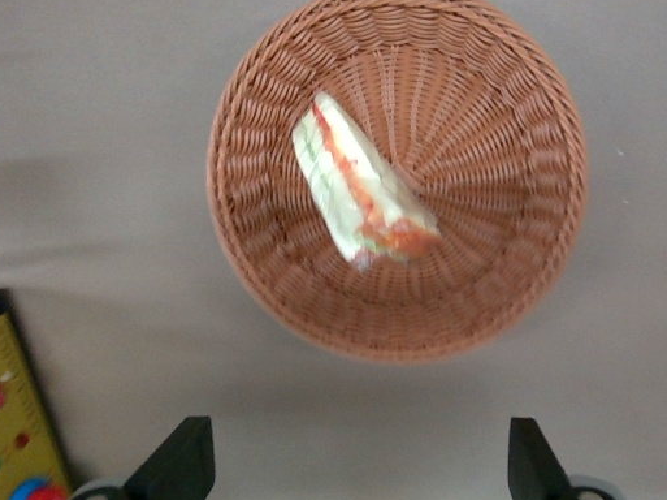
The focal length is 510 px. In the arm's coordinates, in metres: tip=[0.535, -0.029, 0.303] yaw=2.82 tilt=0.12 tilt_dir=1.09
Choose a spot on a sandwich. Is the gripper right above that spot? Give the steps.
Sandwich: at (362, 195)
Spot straight below the gripper: (393, 227)
Error right in the image ≈ -0.017 m
Error up in the image ≈ 0.045 m
Image right, in the arm's axes = (cos(yaw), sin(yaw)) = (cos(2.82), sin(2.82)) = (-0.949, 0.316)
Image up, in the arm's axes = (-sin(yaw), cos(yaw)) = (-0.316, -0.949)
Move = error right * image right + error up * image up = -0.017 * (-0.949, 0.316) + 0.045 * (-0.316, -0.949) = (0.002, -0.048) m
Target = tip + move = (0.535, -0.029) + (0.002, -0.048) = (0.537, -0.077) m
Length of the move = sqrt(0.002^2 + (-0.048)^2) = 0.048 m
Lined up (within 0.02 m)? 0.048 >= 0.02, so no
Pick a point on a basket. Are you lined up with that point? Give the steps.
Basket: at (529, 89)
Spot straight below the gripper: (393, 227)
Error right in the image ≈ 0.105 m
Error up in the image ≈ 0.114 m
Image right, in the arm's axes = (cos(yaw), sin(yaw)) = (cos(2.82), sin(2.82)) = (-0.949, 0.316)
Image up, in the arm's axes = (-sin(yaw), cos(yaw)) = (-0.316, -0.949)
Move = error right * image right + error up * image up = 0.105 * (-0.949, 0.316) + 0.114 * (-0.316, -0.949) = (-0.136, -0.075) m
Target = tip + move = (0.535, -0.029) + (-0.136, -0.075) = (0.399, -0.104) m
Length of the move = sqrt((-0.136)^2 + (-0.075)^2) = 0.155 m
Lined up (within 0.02 m)? 0.155 >= 0.02, so no
